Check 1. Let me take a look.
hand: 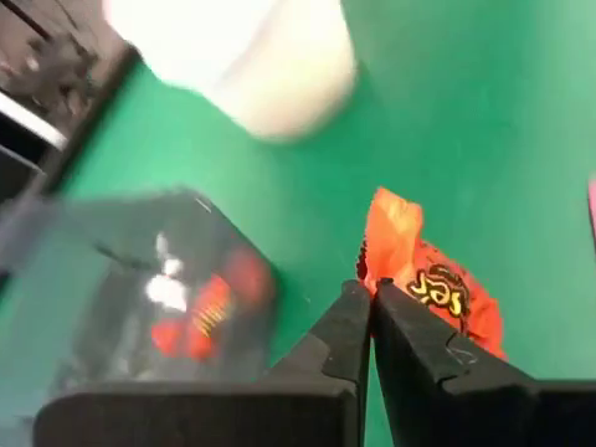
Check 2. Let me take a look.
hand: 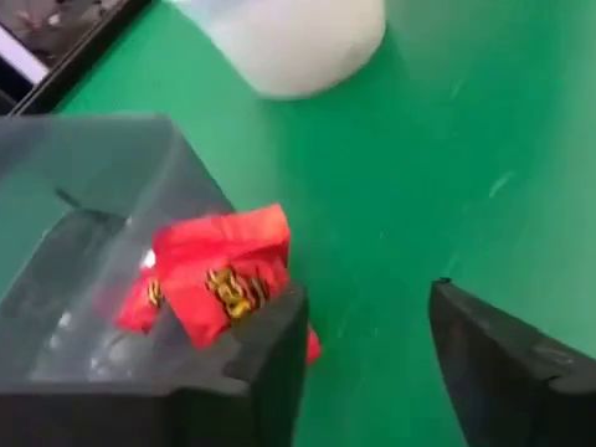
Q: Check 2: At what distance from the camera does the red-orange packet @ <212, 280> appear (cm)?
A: 14.5 centimeters.
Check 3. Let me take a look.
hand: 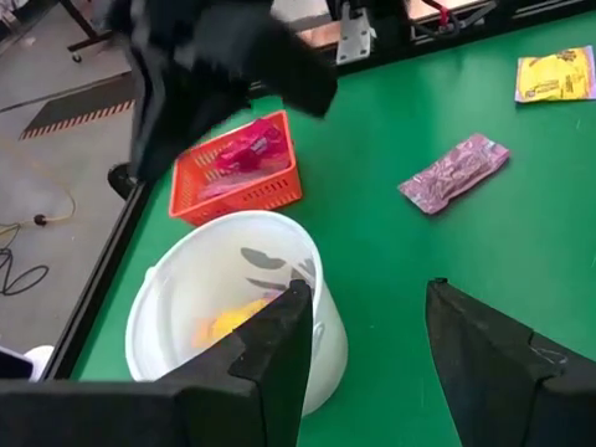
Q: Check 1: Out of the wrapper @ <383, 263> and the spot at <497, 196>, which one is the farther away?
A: The spot at <497, 196>.
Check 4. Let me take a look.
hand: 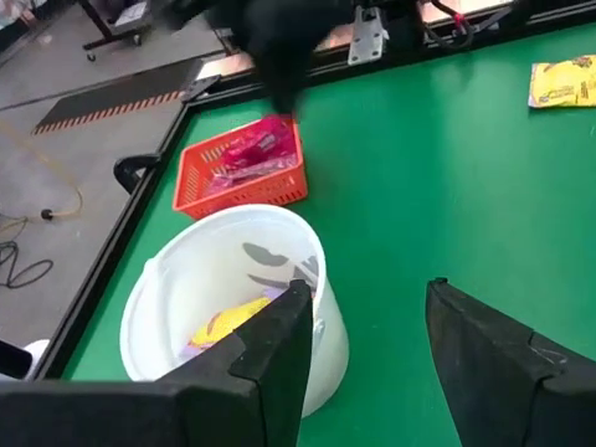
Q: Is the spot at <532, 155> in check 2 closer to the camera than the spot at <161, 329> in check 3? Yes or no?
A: Yes.
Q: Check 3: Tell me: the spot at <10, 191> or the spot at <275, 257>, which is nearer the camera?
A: The spot at <275, 257>.
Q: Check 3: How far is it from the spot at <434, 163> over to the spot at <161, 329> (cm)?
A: 30.7 centimeters.
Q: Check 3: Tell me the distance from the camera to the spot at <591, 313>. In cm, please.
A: 27.6 centimeters.
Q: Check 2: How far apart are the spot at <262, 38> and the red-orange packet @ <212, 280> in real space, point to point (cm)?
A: 14.7 centimeters.
